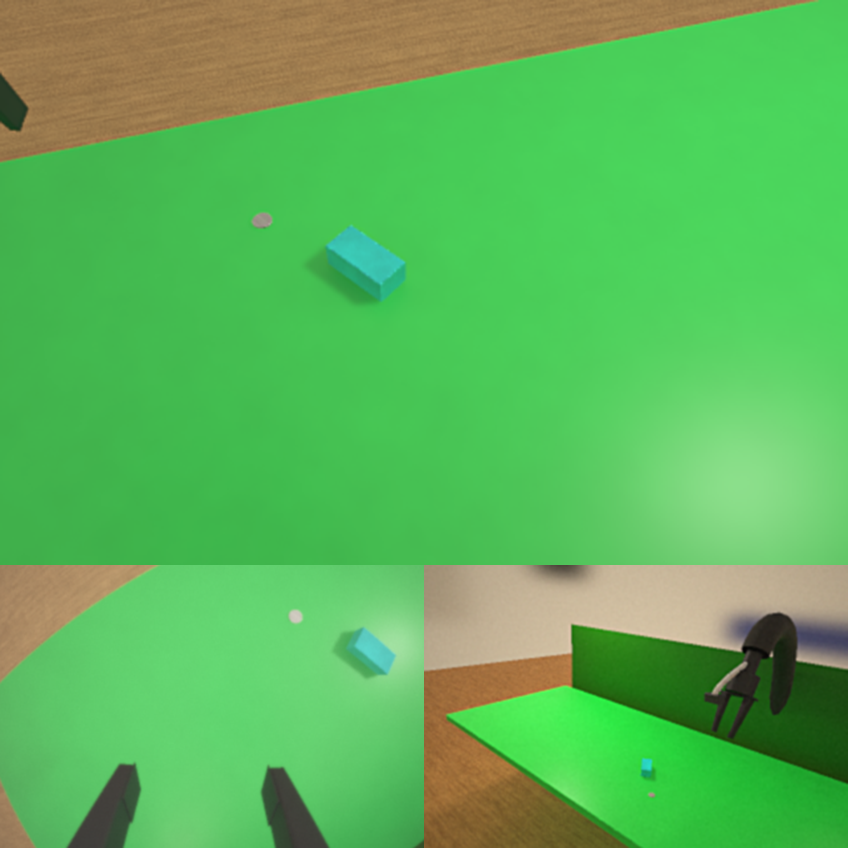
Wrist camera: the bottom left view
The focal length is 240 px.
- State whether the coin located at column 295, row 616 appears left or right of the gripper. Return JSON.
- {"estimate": "right"}
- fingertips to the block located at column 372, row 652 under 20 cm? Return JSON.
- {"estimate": false}
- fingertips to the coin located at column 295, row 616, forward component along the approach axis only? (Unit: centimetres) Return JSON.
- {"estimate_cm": 26.0}
